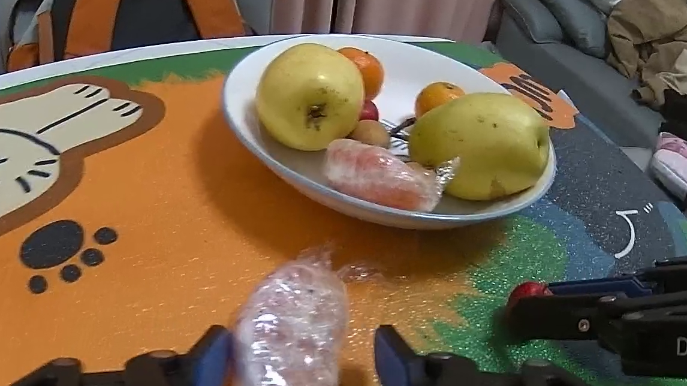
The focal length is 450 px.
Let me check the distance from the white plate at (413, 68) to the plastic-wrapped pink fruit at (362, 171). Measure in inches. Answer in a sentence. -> As the crow flies, the white plate at (413, 68) to the plastic-wrapped pink fruit at (362, 171) is 7.0 inches.
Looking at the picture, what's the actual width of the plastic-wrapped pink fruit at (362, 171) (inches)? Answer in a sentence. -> For the plastic-wrapped pink fruit at (362, 171), the width is 0.9 inches.
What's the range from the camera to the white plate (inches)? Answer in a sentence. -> The white plate sits 12.8 inches from the camera.
